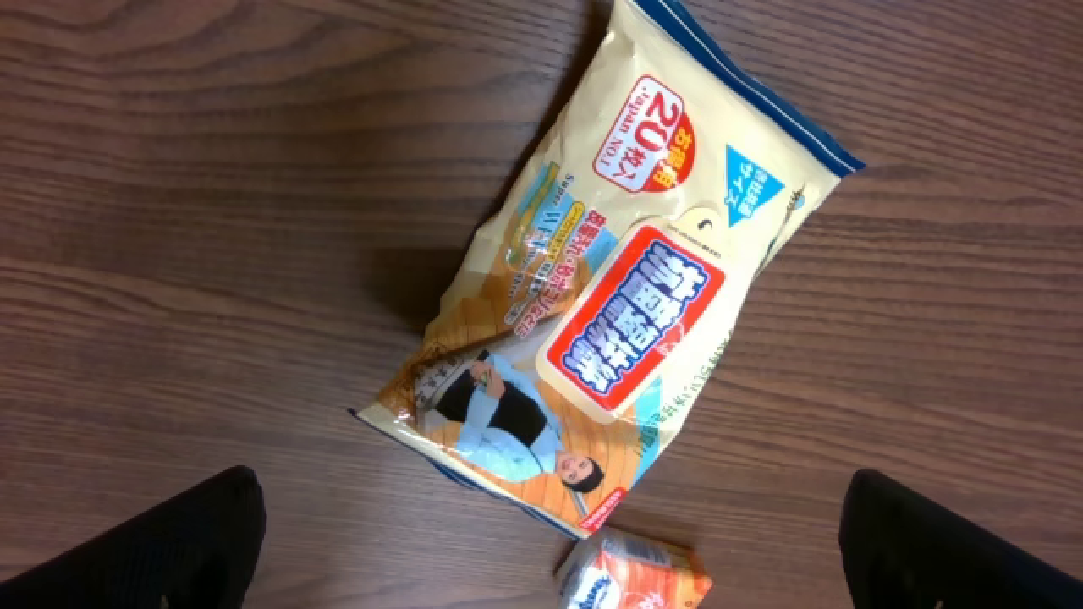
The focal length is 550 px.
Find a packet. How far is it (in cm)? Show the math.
Position in the image: (682, 170)
Endpoints: (475, 487), (744, 75)
Apparent span = sqrt((744 - 475)^2 + (487 - 75)^2) = 492 px
Physical span: about 19.8 cm
Depth = focal length * physical span / apparent span = 550 * 19.8 / 492 = 22.1 cm
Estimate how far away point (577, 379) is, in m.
0.25
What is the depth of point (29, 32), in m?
0.20
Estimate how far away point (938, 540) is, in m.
0.07
